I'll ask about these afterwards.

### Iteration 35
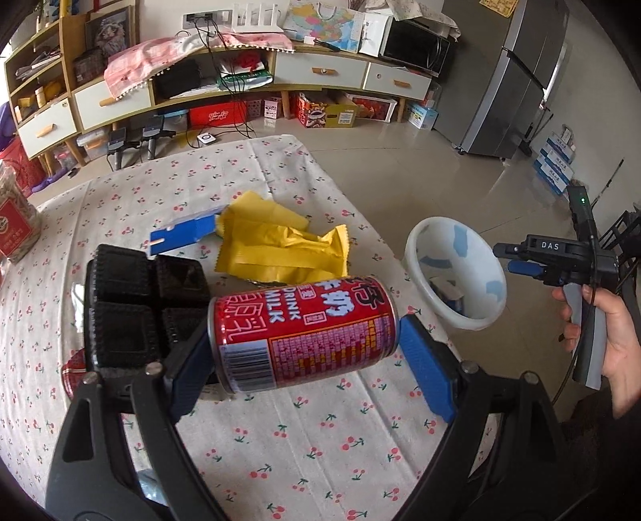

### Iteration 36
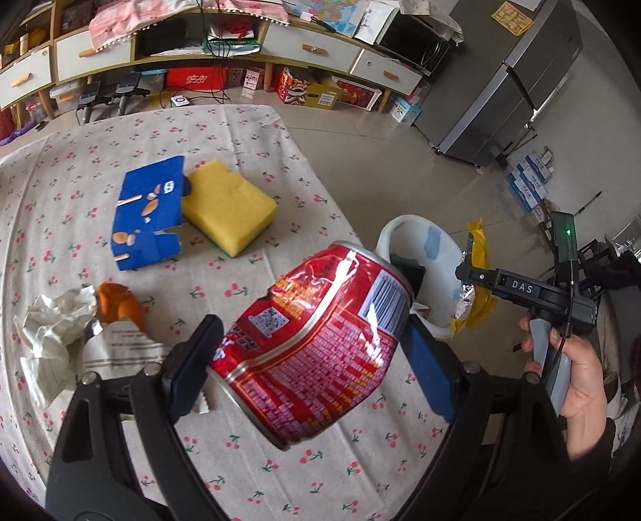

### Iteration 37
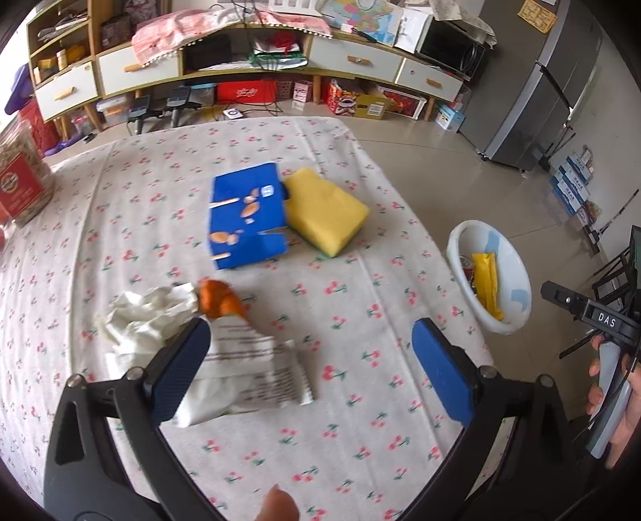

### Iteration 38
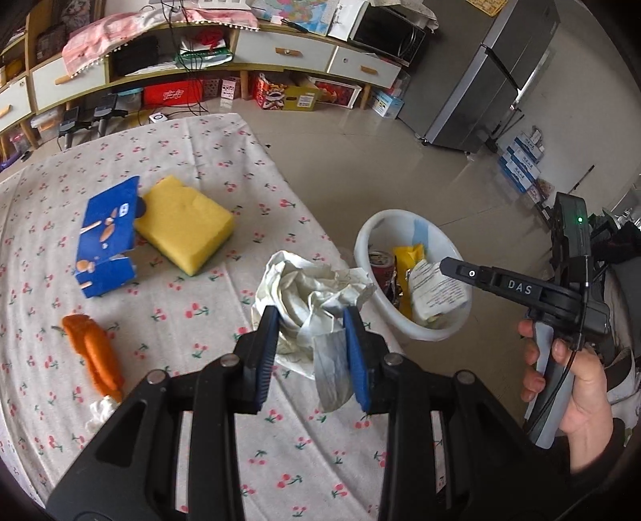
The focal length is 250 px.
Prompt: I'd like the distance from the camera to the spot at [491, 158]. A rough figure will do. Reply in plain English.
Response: I'd say 210 cm.

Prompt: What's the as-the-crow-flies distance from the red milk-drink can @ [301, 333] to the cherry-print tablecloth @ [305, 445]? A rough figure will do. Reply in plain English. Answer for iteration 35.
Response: About 14 cm.

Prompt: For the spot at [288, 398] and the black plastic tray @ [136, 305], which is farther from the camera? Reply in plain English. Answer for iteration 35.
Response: The spot at [288, 398], by depth.

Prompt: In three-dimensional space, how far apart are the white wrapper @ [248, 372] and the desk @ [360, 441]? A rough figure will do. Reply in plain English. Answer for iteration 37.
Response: They're about 11 cm apart.

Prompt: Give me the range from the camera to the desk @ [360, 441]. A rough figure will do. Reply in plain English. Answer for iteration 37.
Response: Around 15 cm.

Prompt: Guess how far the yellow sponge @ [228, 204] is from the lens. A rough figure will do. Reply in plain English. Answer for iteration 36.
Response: Roughly 20 cm from the viewpoint.

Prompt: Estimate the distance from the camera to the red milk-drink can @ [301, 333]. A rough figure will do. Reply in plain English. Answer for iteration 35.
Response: I'd estimate 9 cm.

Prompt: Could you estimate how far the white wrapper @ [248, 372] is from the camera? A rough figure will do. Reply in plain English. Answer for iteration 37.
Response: It's about 14 cm away.

